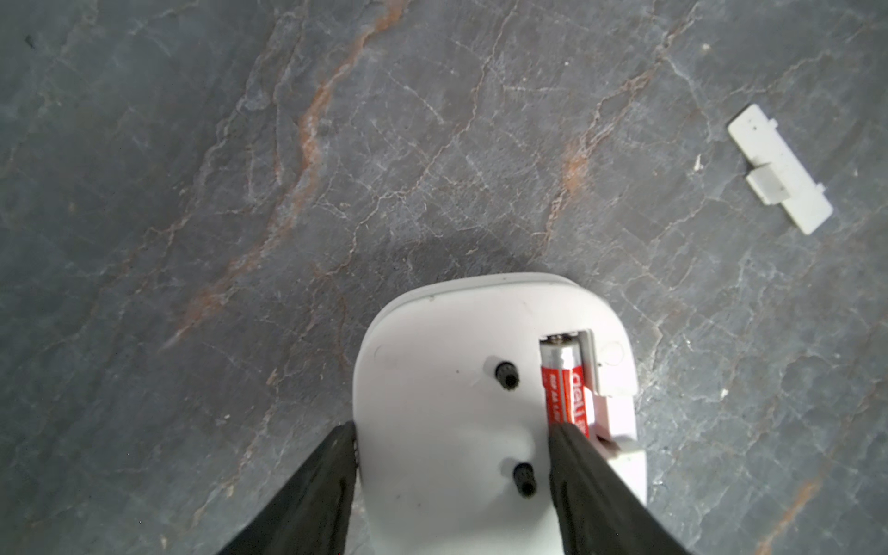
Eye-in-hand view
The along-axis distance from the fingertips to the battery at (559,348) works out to 1.1 cm.
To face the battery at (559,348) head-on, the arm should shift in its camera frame up.
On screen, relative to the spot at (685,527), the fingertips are higher.
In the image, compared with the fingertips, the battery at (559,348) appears higher.
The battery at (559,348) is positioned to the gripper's right.
